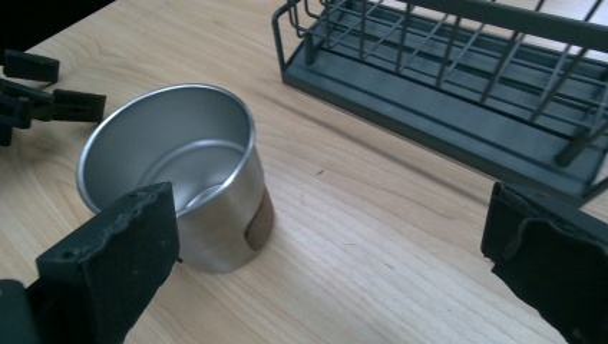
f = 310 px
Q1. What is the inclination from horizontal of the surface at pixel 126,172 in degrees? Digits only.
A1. 88

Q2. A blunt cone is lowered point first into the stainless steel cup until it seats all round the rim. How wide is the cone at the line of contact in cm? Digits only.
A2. 8

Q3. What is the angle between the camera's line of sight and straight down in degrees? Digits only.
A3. 35

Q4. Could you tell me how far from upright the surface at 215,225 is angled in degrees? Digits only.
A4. 6

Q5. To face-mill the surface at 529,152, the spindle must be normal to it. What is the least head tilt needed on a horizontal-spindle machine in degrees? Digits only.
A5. 72

